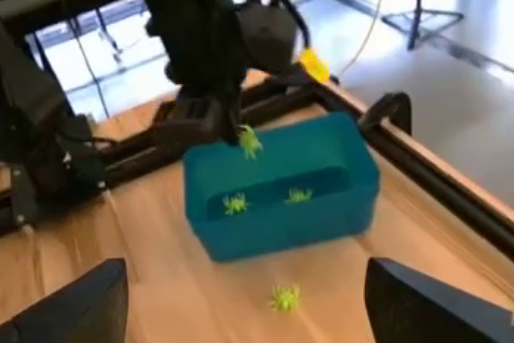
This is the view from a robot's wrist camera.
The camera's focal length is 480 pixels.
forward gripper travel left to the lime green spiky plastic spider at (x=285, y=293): 28.7 centimeters.
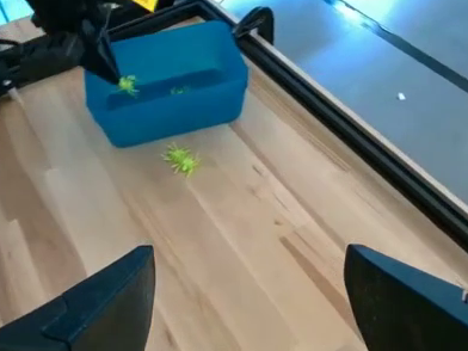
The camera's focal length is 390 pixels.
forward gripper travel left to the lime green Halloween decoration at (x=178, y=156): 34.9 centimeters.
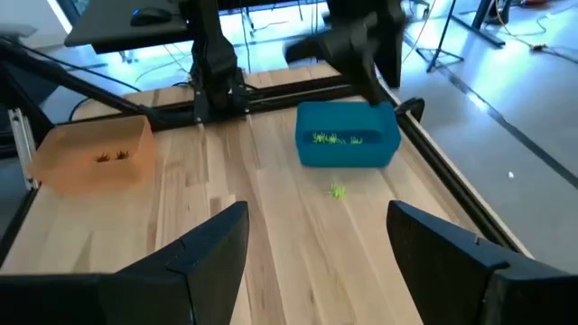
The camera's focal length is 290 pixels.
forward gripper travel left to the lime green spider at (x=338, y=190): 37.0 centimeters.
